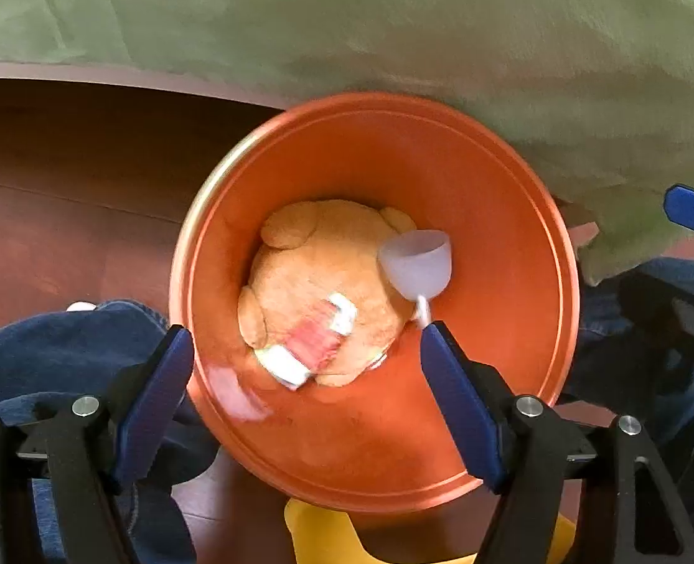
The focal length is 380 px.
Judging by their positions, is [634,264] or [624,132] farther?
[634,264]

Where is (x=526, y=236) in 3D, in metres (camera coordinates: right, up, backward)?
(0.126, 0.028, -0.246)

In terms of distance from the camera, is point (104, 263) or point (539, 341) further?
point (104, 263)

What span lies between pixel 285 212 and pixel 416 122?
0.142 meters

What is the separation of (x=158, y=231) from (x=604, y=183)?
1.549 feet

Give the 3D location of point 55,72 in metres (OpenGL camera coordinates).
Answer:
(-0.207, 0.145, -0.184)

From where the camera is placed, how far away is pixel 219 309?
0.262 m

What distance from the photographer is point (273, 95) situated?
0.207m

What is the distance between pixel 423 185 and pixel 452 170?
0.144ft

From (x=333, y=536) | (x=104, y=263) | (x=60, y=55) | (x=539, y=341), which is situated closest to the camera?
(x=60, y=55)

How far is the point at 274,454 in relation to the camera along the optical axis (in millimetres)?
198

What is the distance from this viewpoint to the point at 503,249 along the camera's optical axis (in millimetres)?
278

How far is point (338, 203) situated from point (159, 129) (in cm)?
29.0

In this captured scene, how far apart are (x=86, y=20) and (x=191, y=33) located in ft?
0.211

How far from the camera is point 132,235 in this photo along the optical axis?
42.3cm

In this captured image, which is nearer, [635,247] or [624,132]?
[624,132]

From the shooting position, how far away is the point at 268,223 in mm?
308

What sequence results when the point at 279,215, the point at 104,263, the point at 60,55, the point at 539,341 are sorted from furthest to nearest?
1. the point at 104,263
2. the point at 279,215
3. the point at 539,341
4. the point at 60,55

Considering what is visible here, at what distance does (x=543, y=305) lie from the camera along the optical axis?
0.807ft

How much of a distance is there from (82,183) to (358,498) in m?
0.485

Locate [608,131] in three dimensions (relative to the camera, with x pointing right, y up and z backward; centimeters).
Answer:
(15.4, 8.0, -17.2)

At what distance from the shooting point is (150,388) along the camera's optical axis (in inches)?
3.21

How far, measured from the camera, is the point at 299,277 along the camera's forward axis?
330 millimetres
